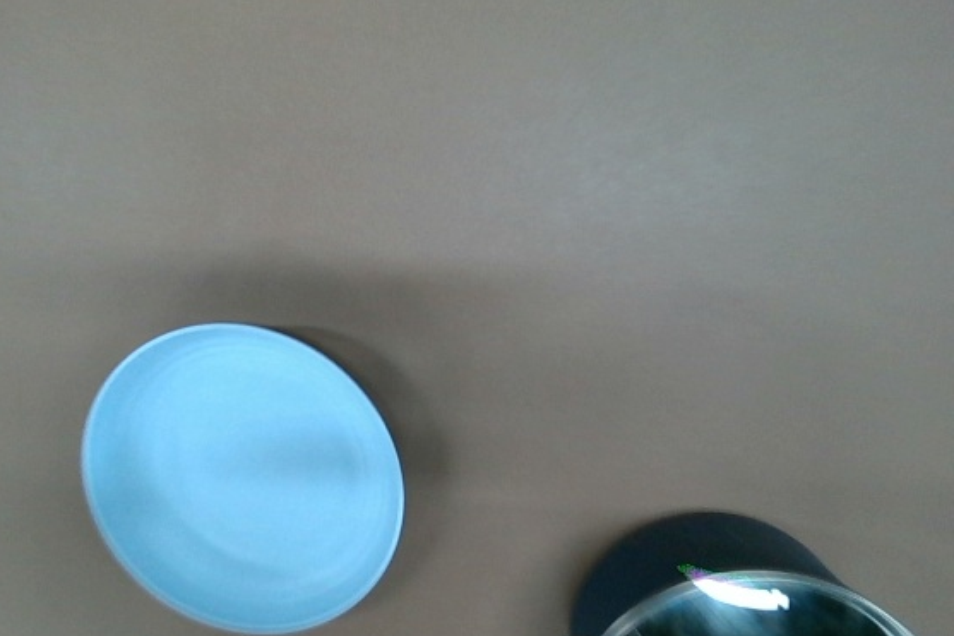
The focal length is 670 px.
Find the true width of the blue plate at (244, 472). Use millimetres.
199
